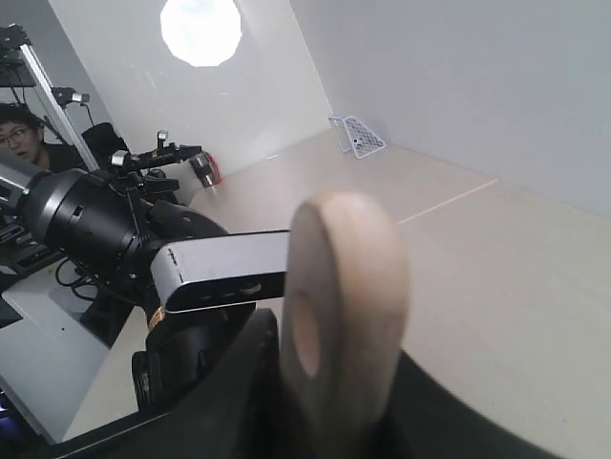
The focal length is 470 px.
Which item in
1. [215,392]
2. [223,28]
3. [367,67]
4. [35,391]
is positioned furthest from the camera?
[223,28]

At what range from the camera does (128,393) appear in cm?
63.1

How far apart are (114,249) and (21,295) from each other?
1.210m

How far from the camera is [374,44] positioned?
109.2 centimetres

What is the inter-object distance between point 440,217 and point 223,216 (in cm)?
79.0

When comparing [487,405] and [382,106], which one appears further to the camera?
[382,106]

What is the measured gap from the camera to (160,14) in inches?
75.66

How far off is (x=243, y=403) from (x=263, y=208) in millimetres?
1200

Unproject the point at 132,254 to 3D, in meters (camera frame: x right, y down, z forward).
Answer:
(-0.107, 0.027, 0.293)

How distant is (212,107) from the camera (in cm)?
203.7

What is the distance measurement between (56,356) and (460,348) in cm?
127.6

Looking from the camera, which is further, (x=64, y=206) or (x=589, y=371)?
(x=589, y=371)

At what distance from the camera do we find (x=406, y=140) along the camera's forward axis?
1.180 m

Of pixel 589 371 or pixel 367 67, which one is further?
pixel 367 67

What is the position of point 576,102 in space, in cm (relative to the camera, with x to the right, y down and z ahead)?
(29.3, -11.7, 51.3)

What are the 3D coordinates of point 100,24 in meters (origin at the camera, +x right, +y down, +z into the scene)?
(-0.832, -0.764, 1.943)

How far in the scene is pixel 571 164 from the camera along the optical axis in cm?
57.0

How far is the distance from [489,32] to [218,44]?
1531mm

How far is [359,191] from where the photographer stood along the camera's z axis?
1047 millimetres

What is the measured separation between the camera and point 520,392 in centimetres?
37.5

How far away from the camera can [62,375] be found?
1374mm

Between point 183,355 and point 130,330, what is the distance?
686mm

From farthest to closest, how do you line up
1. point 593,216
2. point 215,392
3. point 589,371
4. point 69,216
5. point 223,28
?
point 223,28
point 593,216
point 589,371
point 69,216
point 215,392
